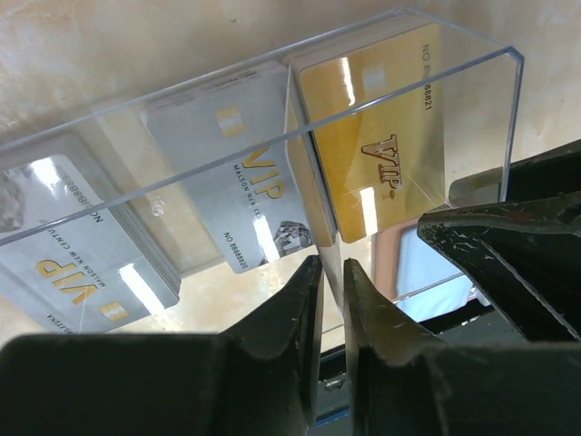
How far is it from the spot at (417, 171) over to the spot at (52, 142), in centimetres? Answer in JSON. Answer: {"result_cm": 14.1}
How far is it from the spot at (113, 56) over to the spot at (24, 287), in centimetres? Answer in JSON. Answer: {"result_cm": 9.6}
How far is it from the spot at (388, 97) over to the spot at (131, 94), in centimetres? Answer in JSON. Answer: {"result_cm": 9.3}
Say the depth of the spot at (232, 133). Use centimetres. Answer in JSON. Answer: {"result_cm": 14.8}
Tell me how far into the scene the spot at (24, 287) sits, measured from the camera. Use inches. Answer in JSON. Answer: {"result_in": 6.4}
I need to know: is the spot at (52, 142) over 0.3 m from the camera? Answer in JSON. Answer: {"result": false}
